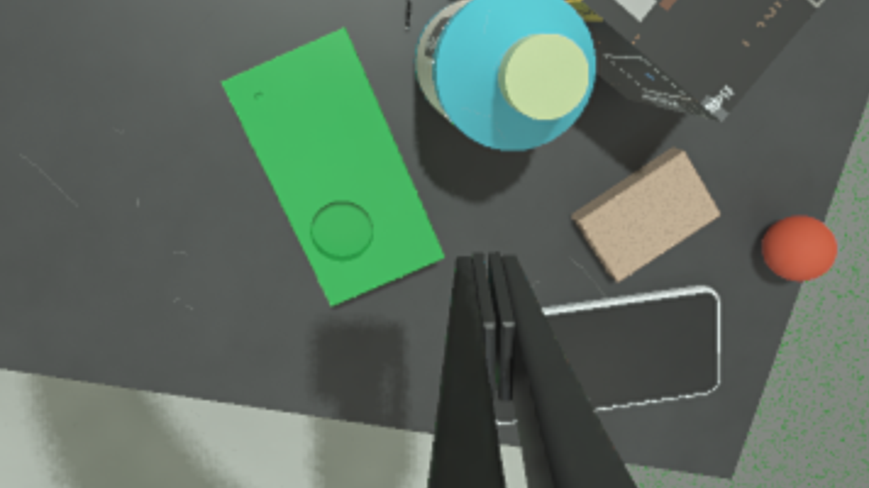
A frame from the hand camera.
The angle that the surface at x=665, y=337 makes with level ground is 0 degrees.
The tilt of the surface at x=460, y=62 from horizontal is 57 degrees.
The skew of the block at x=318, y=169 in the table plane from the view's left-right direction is 67 degrees.
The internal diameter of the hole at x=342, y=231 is 3.4 cm.
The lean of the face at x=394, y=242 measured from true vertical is 90 degrees.
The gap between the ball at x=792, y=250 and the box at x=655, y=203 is 3.4 cm.
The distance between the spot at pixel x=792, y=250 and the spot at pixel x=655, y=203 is 8.3 cm.
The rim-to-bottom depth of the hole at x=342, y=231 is 1.1 cm.
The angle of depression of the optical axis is 72 degrees.
